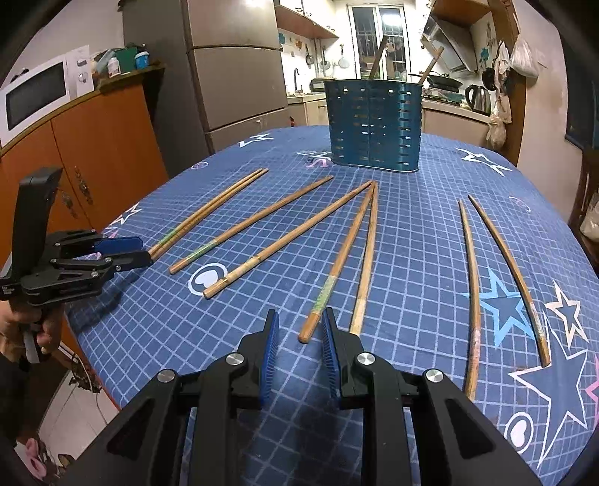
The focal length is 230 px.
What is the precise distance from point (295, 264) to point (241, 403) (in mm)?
128

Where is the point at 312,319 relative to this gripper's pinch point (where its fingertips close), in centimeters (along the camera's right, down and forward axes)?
(0.8, 0.4, 0.9)

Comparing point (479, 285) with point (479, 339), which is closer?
point (479, 339)

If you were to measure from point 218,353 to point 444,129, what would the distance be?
1.60 meters

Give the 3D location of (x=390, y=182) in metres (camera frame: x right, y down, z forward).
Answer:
(0.123, -0.097, 0.283)

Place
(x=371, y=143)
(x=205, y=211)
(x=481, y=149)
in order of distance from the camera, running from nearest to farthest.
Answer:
(x=205, y=211), (x=371, y=143), (x=481, y=149)

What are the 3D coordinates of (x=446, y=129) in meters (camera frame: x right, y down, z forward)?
(0.928, -0.788, 1.076)

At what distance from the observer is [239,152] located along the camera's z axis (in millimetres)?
507

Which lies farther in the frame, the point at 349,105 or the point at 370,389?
the point at 349,105

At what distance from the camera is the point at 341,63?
7.755ft

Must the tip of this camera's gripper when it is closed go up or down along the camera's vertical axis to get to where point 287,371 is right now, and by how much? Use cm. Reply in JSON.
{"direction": "down", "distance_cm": 2.9}

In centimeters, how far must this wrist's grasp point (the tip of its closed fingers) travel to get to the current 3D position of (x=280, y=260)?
7.1

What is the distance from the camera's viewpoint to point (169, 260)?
0.693ft

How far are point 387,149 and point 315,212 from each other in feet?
0.55

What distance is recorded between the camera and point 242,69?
0.71m

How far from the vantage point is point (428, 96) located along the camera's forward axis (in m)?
1.38

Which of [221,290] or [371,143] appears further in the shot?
[371,143]

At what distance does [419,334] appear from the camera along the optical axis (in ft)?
0.40

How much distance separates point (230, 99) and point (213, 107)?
8.7cm

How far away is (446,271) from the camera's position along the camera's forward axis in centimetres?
15.6

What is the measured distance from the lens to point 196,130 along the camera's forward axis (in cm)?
73.8

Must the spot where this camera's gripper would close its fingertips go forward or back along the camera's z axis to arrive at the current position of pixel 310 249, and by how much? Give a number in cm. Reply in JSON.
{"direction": "forward", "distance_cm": 6.7}

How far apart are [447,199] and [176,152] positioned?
105.1cm

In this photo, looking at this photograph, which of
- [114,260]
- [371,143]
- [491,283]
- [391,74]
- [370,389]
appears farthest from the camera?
[391,74]

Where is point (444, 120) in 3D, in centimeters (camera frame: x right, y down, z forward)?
(90.7, -83.5, 104.0)

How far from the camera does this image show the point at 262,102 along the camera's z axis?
0.88m

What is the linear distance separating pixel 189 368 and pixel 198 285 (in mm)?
76
